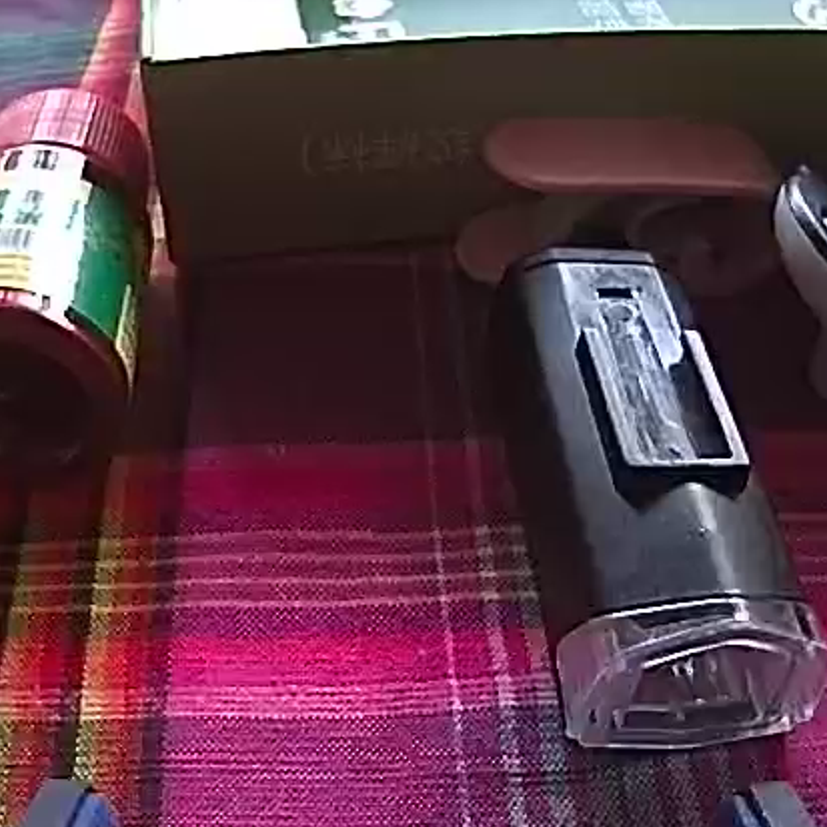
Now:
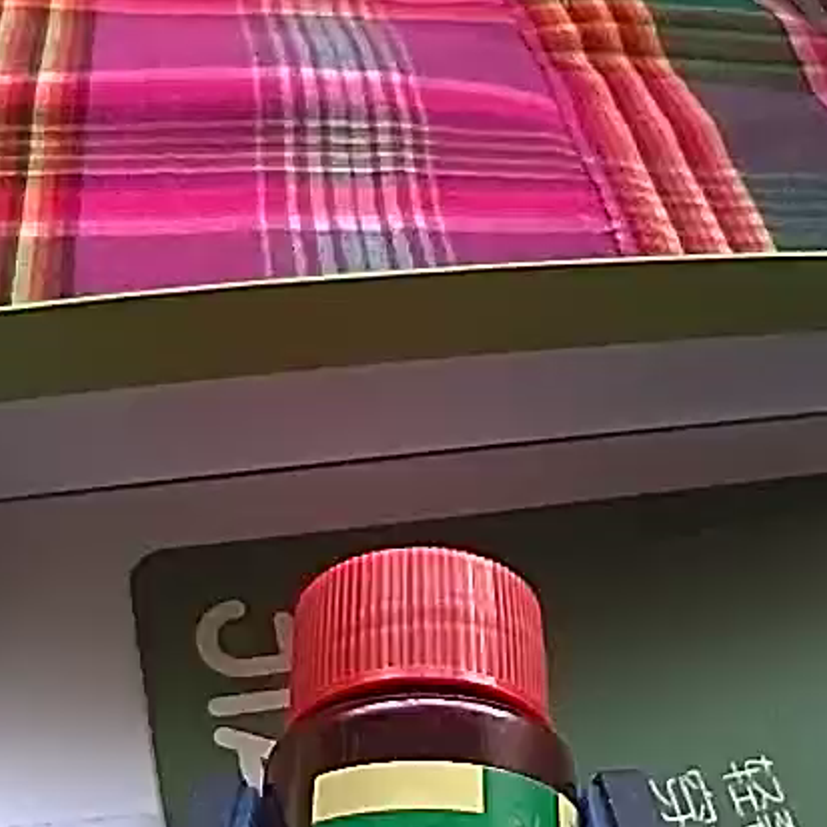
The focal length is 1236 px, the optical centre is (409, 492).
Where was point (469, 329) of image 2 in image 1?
out of view
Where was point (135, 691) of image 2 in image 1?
out of view
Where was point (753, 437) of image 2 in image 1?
out of view
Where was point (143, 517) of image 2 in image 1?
out of view
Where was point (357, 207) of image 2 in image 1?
out of view
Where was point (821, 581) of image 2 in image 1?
out of view
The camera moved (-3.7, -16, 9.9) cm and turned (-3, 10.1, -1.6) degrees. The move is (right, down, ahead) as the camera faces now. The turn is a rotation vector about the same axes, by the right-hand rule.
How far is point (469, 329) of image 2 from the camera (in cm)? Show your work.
In image 1: out of view, so can't triangulate
Depth ~ 16.1 cm
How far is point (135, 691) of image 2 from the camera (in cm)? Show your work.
In image 1: out of view, so can't triangulate
Depth ~ 14.9 cm
